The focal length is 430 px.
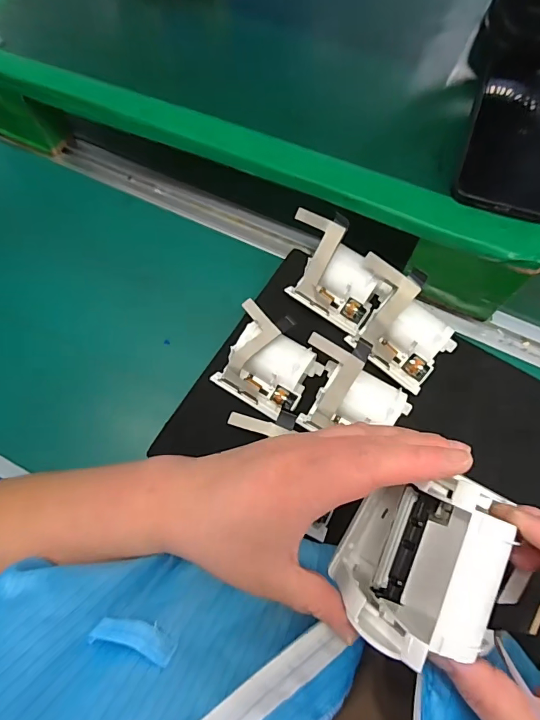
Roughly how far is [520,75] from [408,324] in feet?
0.861

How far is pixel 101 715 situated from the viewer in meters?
0.161

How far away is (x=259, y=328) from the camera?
1.217 ft

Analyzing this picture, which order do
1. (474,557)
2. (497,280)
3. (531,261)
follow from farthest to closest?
(497,280) > (531,261) > (474,557)

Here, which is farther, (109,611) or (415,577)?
(415,577)

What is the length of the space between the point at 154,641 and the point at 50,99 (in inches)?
18.15

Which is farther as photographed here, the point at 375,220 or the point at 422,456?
the point at 375,220

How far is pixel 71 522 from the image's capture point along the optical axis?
245mm

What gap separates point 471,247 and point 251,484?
264 millimetres

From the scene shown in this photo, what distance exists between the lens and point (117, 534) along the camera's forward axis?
9.24 inches

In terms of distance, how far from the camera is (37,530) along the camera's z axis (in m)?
0.251

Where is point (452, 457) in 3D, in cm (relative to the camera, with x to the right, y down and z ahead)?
(7.8, 4.1, 18.2)

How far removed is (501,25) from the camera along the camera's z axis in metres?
0.387

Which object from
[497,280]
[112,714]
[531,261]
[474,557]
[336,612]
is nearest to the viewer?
[112,714]

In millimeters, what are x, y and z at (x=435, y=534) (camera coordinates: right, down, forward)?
(89, 93, 229)

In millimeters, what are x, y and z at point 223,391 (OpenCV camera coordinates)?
(-41, 27, 379)

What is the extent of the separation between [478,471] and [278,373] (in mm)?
196

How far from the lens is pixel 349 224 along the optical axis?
36.9 centimetres

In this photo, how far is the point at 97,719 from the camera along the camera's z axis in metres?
0.160

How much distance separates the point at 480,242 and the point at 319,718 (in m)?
0.326

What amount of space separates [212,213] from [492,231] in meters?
0.288

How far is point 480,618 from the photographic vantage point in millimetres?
192
